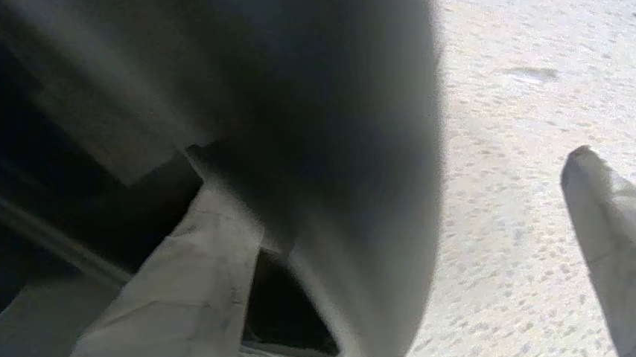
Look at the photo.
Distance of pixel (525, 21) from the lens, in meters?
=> I'd say 0.290m.
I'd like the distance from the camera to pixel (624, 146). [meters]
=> Somewhere near 0.238m.
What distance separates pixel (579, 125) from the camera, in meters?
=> The camera is 0.248m from pixel (579, 125).
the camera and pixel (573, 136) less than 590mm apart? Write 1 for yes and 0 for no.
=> 1
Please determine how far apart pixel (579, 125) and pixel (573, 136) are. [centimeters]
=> Estimated: 0.9cm.
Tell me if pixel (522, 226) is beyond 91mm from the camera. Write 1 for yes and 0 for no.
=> 1
